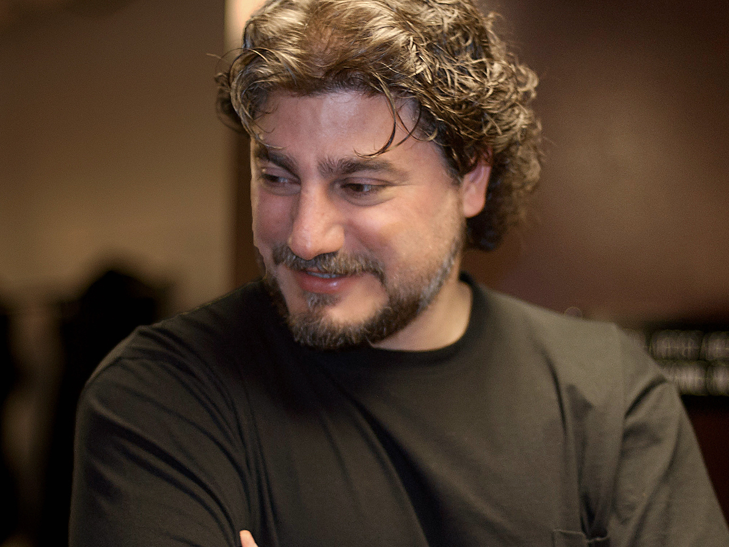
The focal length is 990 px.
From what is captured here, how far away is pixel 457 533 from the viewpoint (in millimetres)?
1336

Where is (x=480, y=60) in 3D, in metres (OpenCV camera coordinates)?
(0.17, -0.32, 1.48)

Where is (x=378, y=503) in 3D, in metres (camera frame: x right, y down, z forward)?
(0.02, 0.31, 1.32)

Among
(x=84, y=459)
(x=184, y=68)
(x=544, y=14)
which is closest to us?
(x=84, y=459)

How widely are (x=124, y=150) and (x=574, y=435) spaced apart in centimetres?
274

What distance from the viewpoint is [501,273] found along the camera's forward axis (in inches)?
81.1

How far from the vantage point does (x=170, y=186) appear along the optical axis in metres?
3.60

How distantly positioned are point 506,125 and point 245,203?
0.50 meters

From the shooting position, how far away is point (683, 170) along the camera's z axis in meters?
2.19

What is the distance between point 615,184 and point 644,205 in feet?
0.32

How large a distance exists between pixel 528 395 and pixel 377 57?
1.76 ft

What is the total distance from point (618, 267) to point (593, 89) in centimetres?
40

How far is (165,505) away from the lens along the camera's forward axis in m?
1.18

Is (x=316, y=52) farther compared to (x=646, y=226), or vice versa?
(x=646, y=226)

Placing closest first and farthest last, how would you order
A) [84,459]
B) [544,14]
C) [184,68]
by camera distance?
[84,459]
[544,14]
[184,68]

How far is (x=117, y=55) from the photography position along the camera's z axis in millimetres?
3810

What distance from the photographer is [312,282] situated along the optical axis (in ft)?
4.31

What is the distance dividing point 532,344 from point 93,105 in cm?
286

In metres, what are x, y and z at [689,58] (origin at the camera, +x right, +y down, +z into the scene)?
(0.71, -0.47, 2.18)

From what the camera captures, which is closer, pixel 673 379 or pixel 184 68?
pixel 673 379

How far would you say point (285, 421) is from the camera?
1336 millimetres

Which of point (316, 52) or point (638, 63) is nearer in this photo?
point (316, 52)

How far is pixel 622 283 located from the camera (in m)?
2.23
